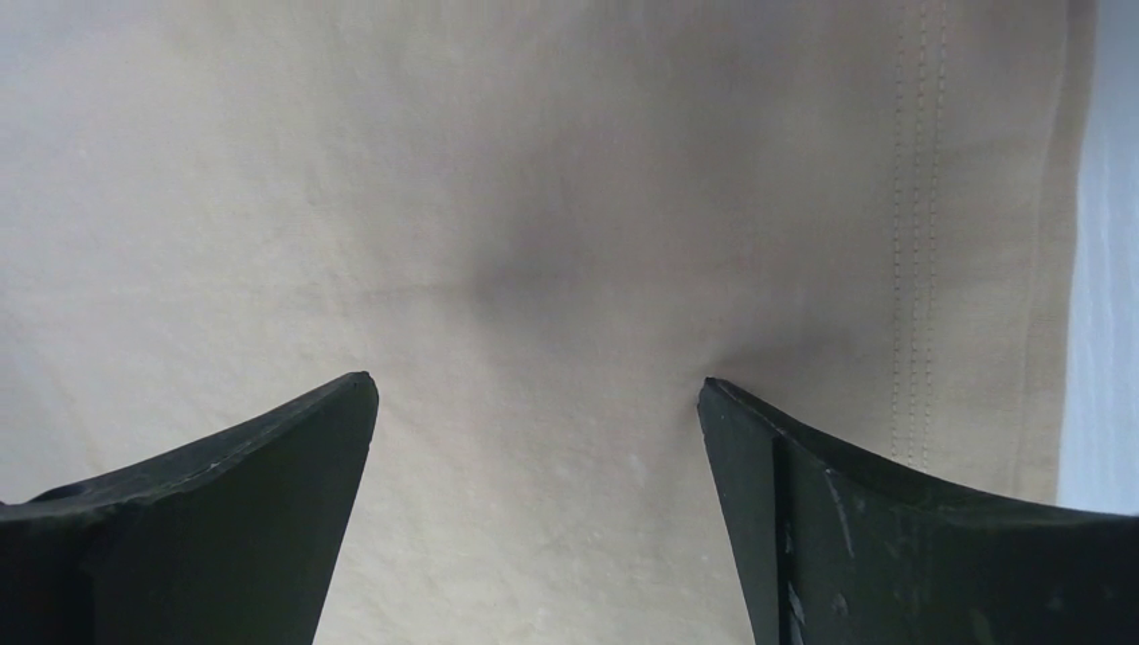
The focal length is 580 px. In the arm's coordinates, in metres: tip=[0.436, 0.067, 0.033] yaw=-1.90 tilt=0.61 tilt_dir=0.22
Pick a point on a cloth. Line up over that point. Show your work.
Cloth: pixel (537, 176)
Going straight down, the gripper lands at: (562, 363)
Error right in the image ~ -0.006 m
Error up in the image ~ 0.052 m
Image right, in the arm's axes = (cos(yaw), sin(yaw)) = (cos(-1.90), sin(-1.90)) = (-0.323, -0.946)
Image up, in the arm's axes = (-sin(yaw), cos(yaw)) = (0.946, -0.323)
Move = error right * image right + error up * image up = -0.006 * (-0.323, -0.946) + 0.052 * (0.946, -0.323) = (0.051, -0.011) m
Goal = tip + move = (0.436, 0.067) + (0.051, -0.011) = (0.487, 0.056) m
Length of the move = sqrt(0.051**2 + (-0.011)**2) = 0.052 m
Already lined up (within 0.02 m)? 0.052 >= 0.02, so no
